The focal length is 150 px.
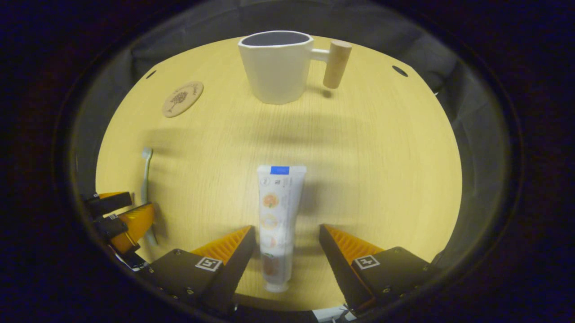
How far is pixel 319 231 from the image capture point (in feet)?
0.43

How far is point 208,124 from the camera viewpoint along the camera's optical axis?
153 millimetres

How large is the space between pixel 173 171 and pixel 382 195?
24.3cm

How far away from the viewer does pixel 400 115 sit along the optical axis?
0.506 ft

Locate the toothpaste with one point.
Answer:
(276, 224)

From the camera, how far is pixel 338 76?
0.372 ft

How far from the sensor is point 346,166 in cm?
14.2

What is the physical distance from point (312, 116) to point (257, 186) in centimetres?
10.6

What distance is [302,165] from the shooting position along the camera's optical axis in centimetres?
14.3

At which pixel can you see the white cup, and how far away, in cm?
(275, 67), 9.5 cm

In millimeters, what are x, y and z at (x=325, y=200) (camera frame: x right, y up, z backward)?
(40, -27, -136)

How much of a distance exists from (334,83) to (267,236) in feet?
0.61

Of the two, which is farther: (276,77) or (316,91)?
(316,91)

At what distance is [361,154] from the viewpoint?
144 millimetres

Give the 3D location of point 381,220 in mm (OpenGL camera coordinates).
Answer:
(108, -57, -130)

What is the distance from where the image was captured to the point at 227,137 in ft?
0.49

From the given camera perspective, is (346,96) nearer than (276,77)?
No

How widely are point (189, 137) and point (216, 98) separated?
0.234 feet
